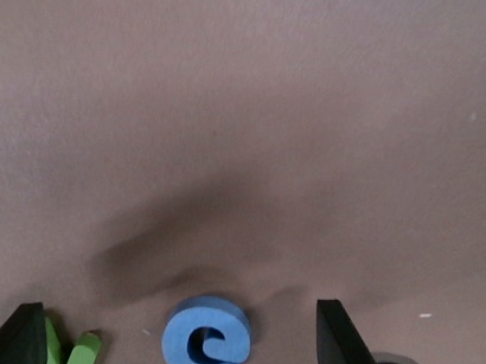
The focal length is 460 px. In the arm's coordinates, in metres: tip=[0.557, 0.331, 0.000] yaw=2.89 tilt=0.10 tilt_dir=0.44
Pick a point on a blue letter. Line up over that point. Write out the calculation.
Blue letter: at (206, 334)
Spot straight below the gripper: (181, 308)
Offset right in the image: about 0.009 m
Offset up in the image: about -0.011 m
Image right, in the arm's axes = (cos(yaw), sin(yaw)) = (cos(2.89), sin(2.89)) = (-0.969, 0.249)
Image up, in the arm's axes = (-sin(yaw), cos(yaw)) = (-0.249, -0.969)
Move = offset right * image right + offset up * image up = 0.009 * (-0.969, 0.249) + (-0.011) * (-0.249, -0.969) = (-0.006, 0.013) m
Goal = tip + move = (0.557, 0.331) + (-0.006, 0.013) = (0.551, 0.344) m
Distance to move = sqrt((-0.006)^2 + 0.013^2) = 0.014 m
Lined up before the move (within 0.02 m)? 0.014 < 0.02, so yes
